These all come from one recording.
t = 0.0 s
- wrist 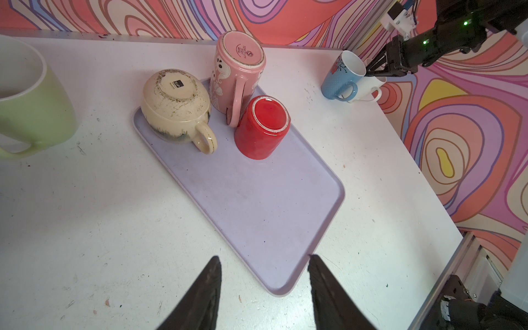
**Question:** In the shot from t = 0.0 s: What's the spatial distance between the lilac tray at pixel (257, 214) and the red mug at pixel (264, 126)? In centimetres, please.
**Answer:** The 3D distance between the lilac tray at pixel (257, 214) and the red mug at pixel (264, 126) comes to 14.6 cm.

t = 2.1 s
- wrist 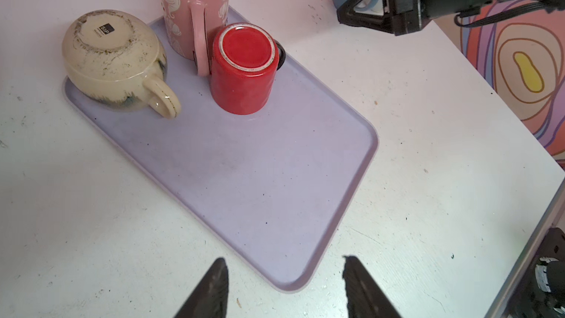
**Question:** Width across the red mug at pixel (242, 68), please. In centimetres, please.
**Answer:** The estimated width of the red mug at pixel (242, 68) is 8.0 cm.

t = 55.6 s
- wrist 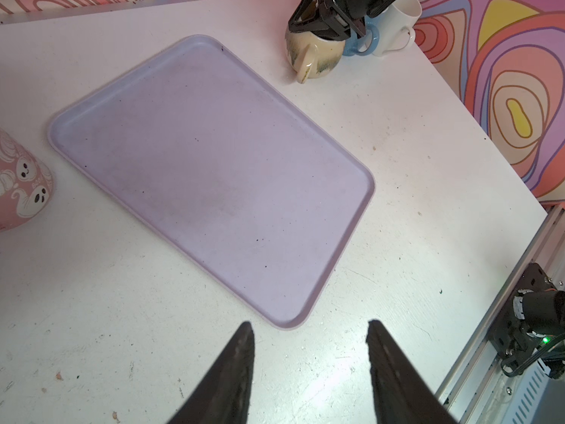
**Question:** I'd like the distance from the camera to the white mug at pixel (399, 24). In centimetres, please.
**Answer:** Relative to the camera, the white mug at pixel (399, 24) sits at a depth of 48.7 cm.

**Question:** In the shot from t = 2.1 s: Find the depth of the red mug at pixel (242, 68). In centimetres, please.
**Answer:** The red mug at pixel (242, 68) is at a depth of 29.4 cm.

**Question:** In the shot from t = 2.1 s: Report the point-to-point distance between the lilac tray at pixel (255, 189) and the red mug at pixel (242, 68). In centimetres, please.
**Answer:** The 3D distance between the lilac tray at pixel (255, 189) and the red mug at pixel (242, 68) comes to 14.6 cm.

